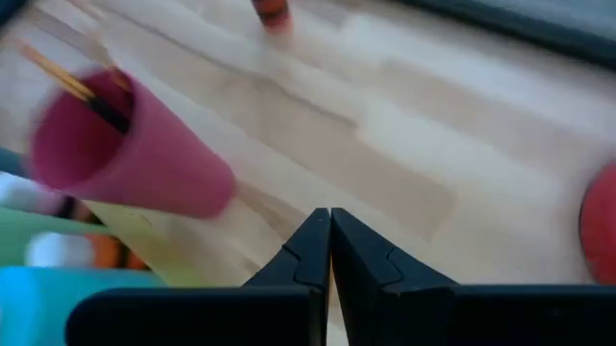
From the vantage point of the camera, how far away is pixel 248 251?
258 millimetres

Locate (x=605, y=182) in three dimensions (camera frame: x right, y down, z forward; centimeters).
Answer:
(19.7, 0.8, 20.4)

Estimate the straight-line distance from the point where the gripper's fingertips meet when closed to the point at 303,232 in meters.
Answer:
0.03

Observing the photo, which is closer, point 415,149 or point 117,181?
point 117,181

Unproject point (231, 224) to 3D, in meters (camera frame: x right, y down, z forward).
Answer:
(-0.064, 0.046, 0.269)

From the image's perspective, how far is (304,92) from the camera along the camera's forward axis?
0.29m

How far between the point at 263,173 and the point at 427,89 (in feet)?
0.52

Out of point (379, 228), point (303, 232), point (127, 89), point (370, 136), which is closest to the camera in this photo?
point (303, 232)

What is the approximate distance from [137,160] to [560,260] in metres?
0.27

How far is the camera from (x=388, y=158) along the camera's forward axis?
256mm

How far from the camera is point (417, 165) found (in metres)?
0.25

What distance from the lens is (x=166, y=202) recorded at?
0.20 m

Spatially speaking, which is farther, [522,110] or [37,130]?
[522,110]

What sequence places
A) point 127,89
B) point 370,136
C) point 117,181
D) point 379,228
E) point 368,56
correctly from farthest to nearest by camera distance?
point 368,56 > point 370,136 > point 379,228 > point 127,89 > point 117,181

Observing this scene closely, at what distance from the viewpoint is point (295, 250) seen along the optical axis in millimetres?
74

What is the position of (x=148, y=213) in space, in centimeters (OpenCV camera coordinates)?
(-14.7, 4.1, 29.2)

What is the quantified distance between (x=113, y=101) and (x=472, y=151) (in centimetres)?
25.5

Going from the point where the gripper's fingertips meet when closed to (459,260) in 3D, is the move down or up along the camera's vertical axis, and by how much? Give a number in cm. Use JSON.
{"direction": "down", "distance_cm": 4.5}

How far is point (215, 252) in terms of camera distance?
0.869ft

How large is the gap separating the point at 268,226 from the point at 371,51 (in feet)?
0.61

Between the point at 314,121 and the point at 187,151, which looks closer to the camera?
the point at 187,151

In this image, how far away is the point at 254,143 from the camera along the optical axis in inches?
11.39

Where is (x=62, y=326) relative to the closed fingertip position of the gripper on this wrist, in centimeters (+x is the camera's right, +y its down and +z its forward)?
(-11.5, 4.8, 2.4)

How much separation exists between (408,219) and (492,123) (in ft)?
0.33

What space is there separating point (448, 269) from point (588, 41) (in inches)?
7.88

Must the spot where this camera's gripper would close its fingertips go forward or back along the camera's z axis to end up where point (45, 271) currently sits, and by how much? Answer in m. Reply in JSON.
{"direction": "forward", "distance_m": 0.037}

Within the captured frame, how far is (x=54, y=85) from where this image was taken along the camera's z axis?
38.2cm
